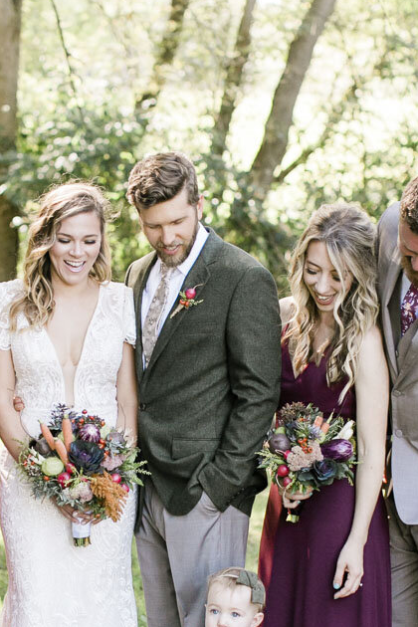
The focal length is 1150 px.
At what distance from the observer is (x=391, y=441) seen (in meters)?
4.52

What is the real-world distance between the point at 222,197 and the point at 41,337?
761cm

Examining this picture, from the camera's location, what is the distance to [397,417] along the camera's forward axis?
4.49m

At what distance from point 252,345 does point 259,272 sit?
0.95 feet

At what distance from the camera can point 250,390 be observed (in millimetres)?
4371

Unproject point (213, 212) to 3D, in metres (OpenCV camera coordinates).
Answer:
(0.04, -1.02, 11.83)

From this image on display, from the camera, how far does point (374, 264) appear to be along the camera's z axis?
14.1 ft

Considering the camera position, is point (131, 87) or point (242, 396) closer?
point (242, 396)

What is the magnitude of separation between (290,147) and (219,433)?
10335mm

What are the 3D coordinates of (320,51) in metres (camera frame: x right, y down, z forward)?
(1.46, -3.46, 15.58)

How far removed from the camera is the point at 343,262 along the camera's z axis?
4.20 m

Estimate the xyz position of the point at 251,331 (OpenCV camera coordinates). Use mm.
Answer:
(157, 71, 4370)

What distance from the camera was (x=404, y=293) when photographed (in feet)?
14.7

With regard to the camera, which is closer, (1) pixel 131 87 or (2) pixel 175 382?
(2) pixel 175 382

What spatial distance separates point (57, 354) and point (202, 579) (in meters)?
1.05

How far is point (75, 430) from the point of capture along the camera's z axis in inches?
168

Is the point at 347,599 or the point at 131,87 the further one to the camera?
the point at 131,87

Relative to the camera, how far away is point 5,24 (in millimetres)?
12643

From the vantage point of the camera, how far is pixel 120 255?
12.7m

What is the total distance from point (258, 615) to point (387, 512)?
0.73m

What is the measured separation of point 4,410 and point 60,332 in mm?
376
